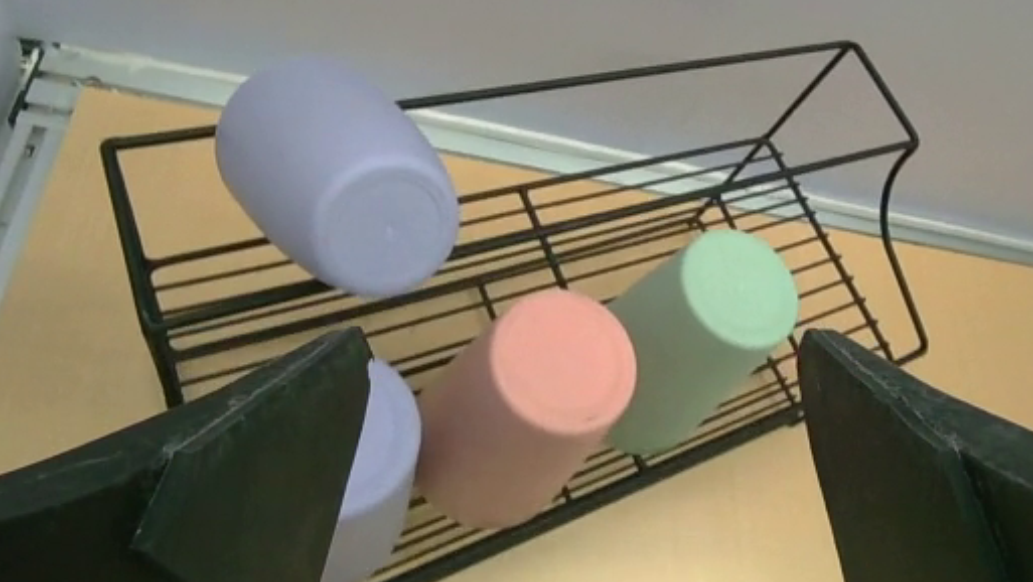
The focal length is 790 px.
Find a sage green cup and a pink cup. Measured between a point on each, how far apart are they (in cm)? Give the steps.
Sage green cup: at (713, 311), depth ≈ 34.5 cm
Pink cup: at (530, 397), depth ≈ 29.2 cm
Gap across the image ≈ 8.0 cm
Depth gap = 34.5 - 29.2 = 5.3 cm
Total distance = sqrt(gap across the image^2 + depth gap^2) = sqrt(8.0^2 + 5.3^2) = 9.6 cm
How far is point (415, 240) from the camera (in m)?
0.276
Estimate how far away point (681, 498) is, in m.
0.587
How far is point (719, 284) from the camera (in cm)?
35.3
